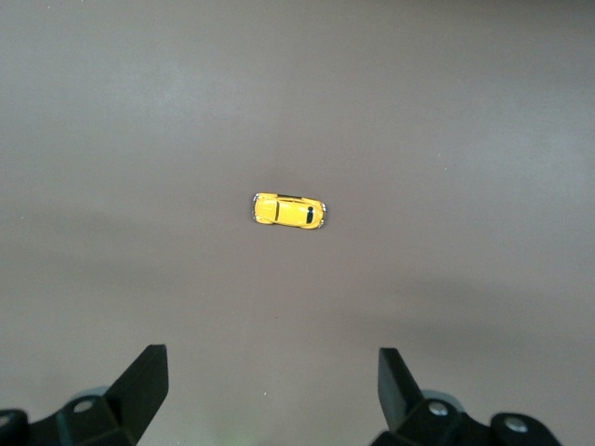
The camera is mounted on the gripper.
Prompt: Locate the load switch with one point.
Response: can't see any load switch

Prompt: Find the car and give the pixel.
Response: (289, 212)

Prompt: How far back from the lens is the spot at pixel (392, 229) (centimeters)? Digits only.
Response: 56.9

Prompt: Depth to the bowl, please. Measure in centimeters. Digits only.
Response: not in the image

